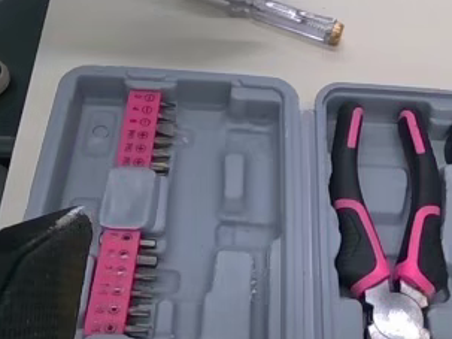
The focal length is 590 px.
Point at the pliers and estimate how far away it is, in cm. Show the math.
Position in the image: (396, 300)
Endpoints: (338, 268), (443, 261)
Apparent size = √((443 - 338)² + (268 - 261)²) = 105 px
True size ≈ 4.7 cm
Depth = focal length × true size / apparent size = 590 × 4.7 / 105 = 26.4 cm
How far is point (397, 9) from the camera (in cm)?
35.8
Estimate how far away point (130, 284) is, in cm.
23.9
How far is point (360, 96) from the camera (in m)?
0.297
